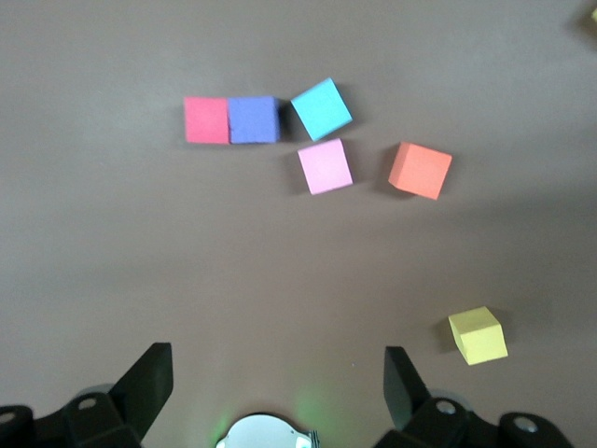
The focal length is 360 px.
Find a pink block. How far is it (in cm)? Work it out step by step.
Pixel: (324, 163)
Endpoints: (318, 144), (332, 189)
Size in pixels = √((332 − 318)² + (189 − 144)²) = 47 px
Actual size ≈ 6.5 cm
Depth = focal length × actual size / size in pixels = 360 × 6.5 / 47 = 49.8 cm
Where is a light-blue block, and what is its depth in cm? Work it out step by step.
Pixel: (322, 111)
Endpoints: (310, 89), (333, 130)
Size in pixels = √((333 − 310)² + (130 − 89)²) = 47 px
Actual size ≈ 6.1 cm
Depth = focal length × actual size / size in pixels = 360 × 6.1 / 47 = 46.7 cm
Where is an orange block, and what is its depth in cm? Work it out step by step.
Pixel: (420, 170)
Endpoints: (413, 192), (426, 147)
Size in pixels = √((426 − 413)² + (192 − 147)²) = 47 px
Actual size ≈ 6.2 cm
Depth = focal length × actual size / size in pixels = 360 × 6.2 / 47 = 47.5 cm
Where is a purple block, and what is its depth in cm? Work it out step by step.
Pixel: (254, 119)
Endpoints: (229, 121), (278, 118)
Size in pixels = √((278 − 229)² + (121 − 118)²) = 49 px
Actual size ≈ 6.5 cm
Depth = focal length × actual size / size in pixels = 360 × 6.5 / 49 = 47.8 cm
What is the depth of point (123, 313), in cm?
64.2
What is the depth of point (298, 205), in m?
0.574
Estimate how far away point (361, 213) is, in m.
0.573
